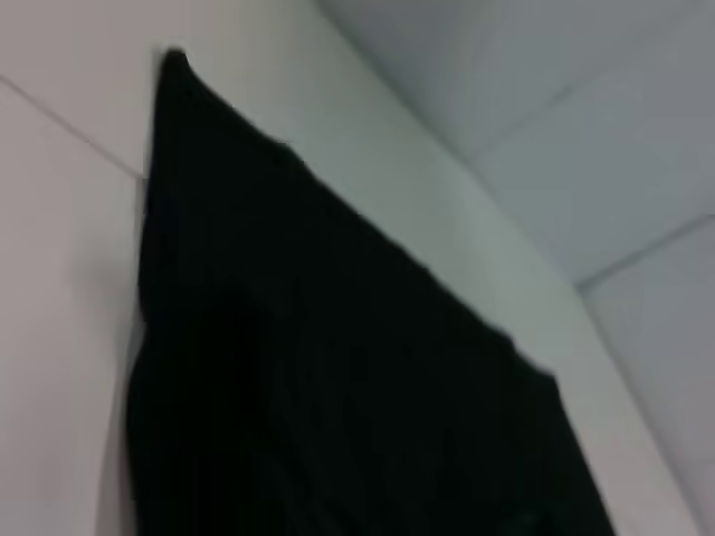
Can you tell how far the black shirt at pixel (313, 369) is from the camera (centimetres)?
34.7 centimetres
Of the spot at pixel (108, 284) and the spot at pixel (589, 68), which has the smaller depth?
the spot at pixel (108, 284)
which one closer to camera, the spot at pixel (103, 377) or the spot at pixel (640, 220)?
the spot at pixel (103, 377)
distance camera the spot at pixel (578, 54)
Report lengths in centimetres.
92.6 centimetres
